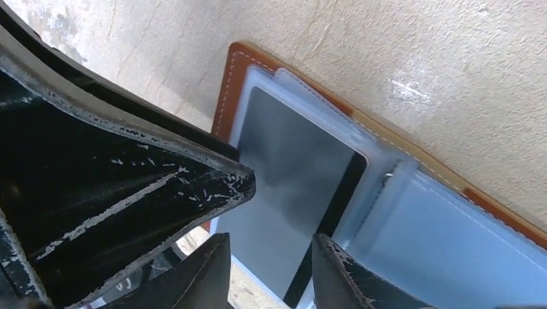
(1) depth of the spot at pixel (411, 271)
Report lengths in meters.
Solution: I'd estimate 0.127 meters.
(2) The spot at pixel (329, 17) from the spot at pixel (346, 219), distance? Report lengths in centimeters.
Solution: roughly 7.0 centimeters
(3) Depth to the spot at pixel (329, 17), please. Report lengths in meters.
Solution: 0.135 meters.
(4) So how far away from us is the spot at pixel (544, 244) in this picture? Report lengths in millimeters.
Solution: That's 111 millimeters.
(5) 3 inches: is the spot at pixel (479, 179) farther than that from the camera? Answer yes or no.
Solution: Yes.
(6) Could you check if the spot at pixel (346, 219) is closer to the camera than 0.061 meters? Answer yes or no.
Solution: No.
